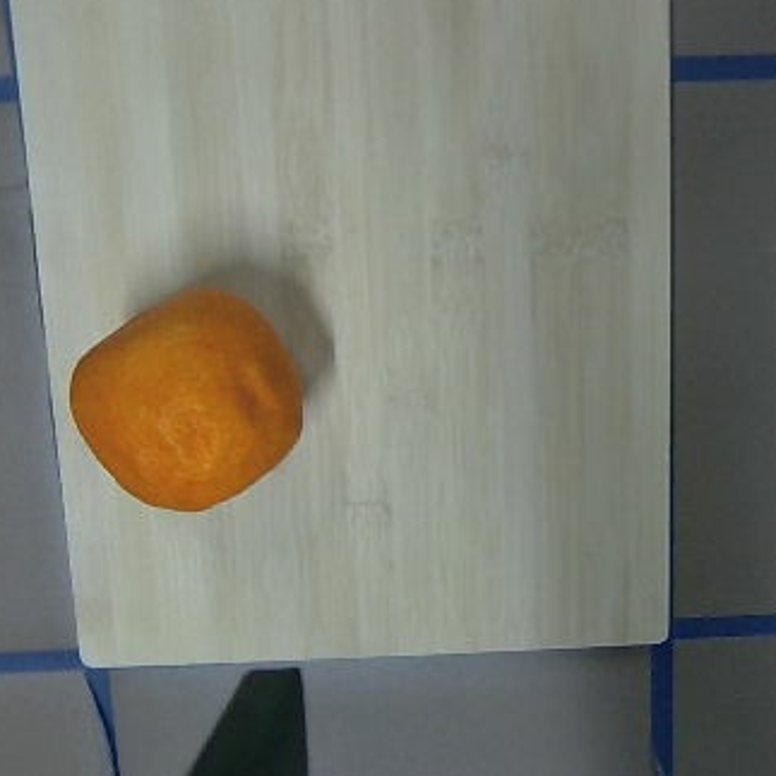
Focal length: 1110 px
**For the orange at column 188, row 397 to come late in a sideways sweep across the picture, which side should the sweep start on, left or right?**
right

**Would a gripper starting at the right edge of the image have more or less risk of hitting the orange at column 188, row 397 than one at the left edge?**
less

